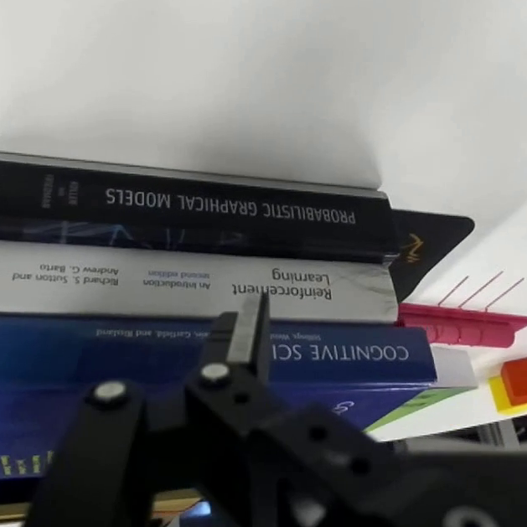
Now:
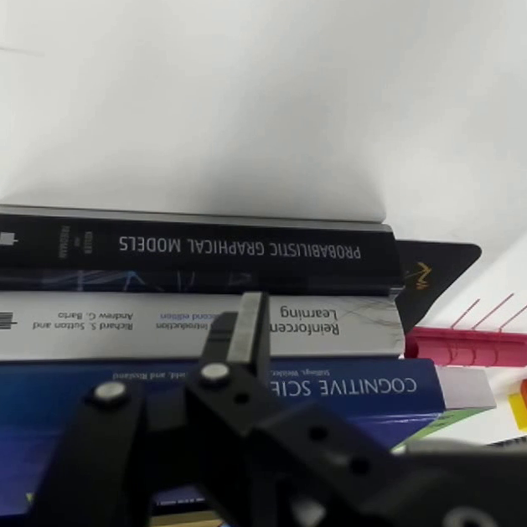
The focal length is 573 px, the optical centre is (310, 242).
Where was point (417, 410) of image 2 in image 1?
[408, 379]
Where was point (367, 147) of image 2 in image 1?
[368, 106]
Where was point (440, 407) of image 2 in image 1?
[431, 377]
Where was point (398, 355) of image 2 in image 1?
[390, 323]
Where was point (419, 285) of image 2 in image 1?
[410, 258]
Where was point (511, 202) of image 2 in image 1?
[509, 173]
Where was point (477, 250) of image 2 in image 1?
[470, 223]
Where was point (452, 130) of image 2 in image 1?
[455, 91]
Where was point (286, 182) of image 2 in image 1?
[283, 140]
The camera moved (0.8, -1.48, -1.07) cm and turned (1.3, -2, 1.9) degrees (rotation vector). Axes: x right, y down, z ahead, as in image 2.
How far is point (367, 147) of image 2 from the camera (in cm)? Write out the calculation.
In image 1: (368, 106)
Lens distortion: small
With the camera's turn undone = (368, 106) rotated by (-1.3, 2, -1.9) degrees = (384, 117)
Shift in y = 117 - 147 = -30 px
Pixels from centre = 117 - 242 = -125 px
Depth = (focal length * move down - pixels from centre * move ahead) / shift = (573 * (-1.48) - (-125) * (-1.07)) / (-30) = (-848.04 - 133.75) / (-30) = -981.79 / (-30) = 32.7 cm
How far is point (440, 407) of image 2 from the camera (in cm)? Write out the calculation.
In image 1: (431, 377)
Lens distortion: small
With the camera's turn undone = (431, 377) rotated by (-1.3, 2, -1.9) degrees = (457, 387)
Shift in y = 387 - 407 = -20 px
Pixels from centre = 387 - 242 = 145 px
Depth = (focal length * move down - pixels from centre * move ahead) / shift = (573 * (-1.48) - 145 * (-1.07)) / (-20) = (-848.04 - (-155.15)) / (-20) = -692.89 / (-20) = 34.6 cm
